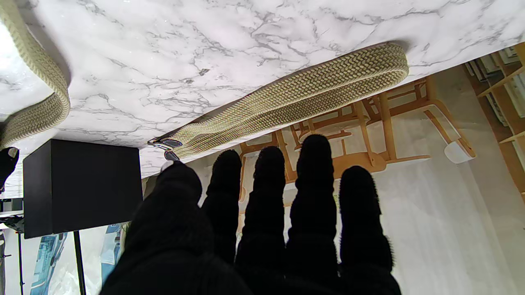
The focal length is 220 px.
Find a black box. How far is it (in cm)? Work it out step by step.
Pixel: (83, 185)
Endpoints: (81, 142), (83, 228)
Apparent span = sqrt((83 - 81)**2 + (228 - 142)**2) = 86 px
Physical span ~ 14.2 cm
Distance from the camera = focal length * physical span / apparent span = 220 * 14.2 / 86 = 36.3 cm
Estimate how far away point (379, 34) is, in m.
0.234
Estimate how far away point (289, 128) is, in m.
0.658
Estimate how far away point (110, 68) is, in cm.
21.4
